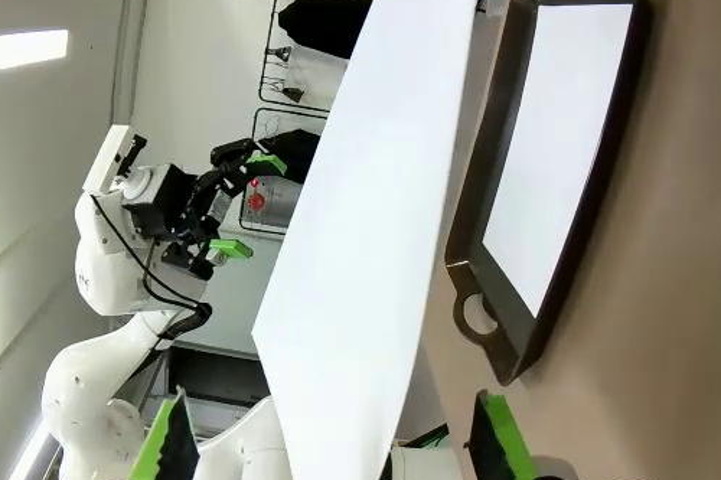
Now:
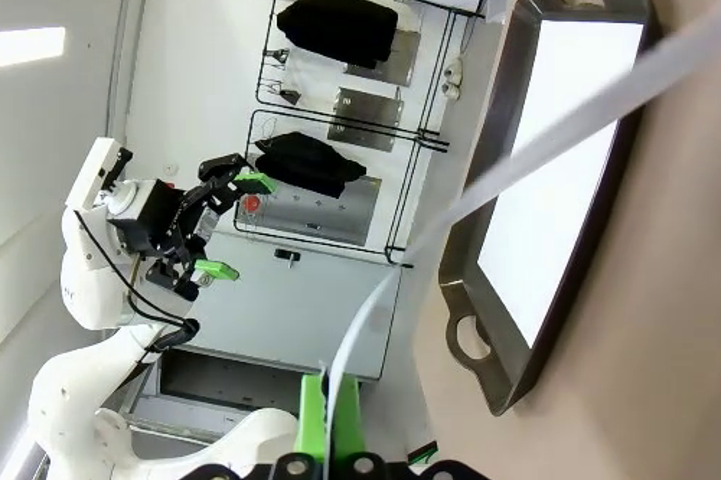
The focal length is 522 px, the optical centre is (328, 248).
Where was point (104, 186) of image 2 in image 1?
[120, 172]
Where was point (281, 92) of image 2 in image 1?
[284, 90]
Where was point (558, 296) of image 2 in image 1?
[560, 265]
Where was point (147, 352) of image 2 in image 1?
[161, 339]
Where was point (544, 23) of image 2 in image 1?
[541, 9]
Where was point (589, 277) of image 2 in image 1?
[589, 247]
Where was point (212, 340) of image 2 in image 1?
[220, 339]
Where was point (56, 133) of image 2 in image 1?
[61, 135]
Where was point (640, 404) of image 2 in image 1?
[643, 363]
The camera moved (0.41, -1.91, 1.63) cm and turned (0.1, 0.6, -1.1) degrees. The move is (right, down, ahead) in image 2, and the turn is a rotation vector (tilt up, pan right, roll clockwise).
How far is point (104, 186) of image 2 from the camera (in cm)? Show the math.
Match in image 1: (120, 172)
Lens distortion: too large to triangulate
Depth ≈ 49.9 cm
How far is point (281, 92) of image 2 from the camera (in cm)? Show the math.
Match in image 1: (284, 90)
Lens distortion: small
Corrected for the turn = (284, 90) rotated by (-0.1, -0.6, 1.1) degrees = (282, 90)
Disparity in y = 90 - 92 = -2 px, too small to triangulate
Depth ≈ 401.5 cm
